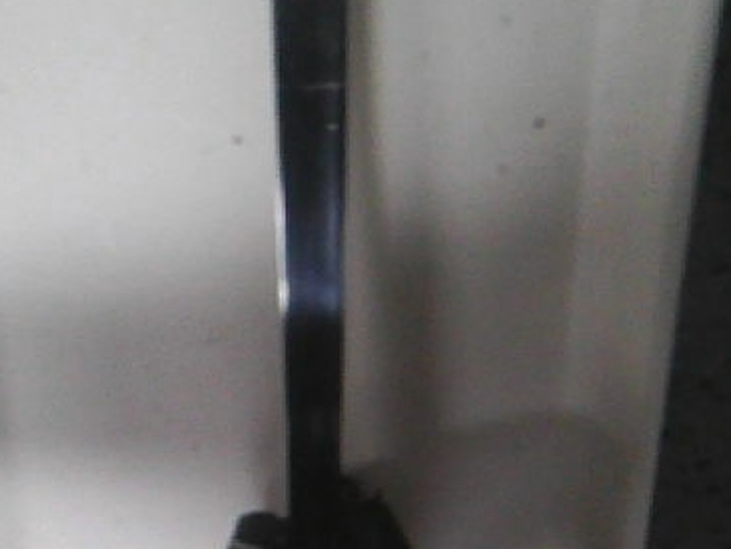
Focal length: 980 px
- Tell me the distance from the camera to the spot at (592, 132).
- 108 millimeters
- Please report the distance between the lens and the spot at (672, 464).
- 122 millimeters
- Checking: how far is the spot at (250, 36) from my camera right now?
- 107 millimeters
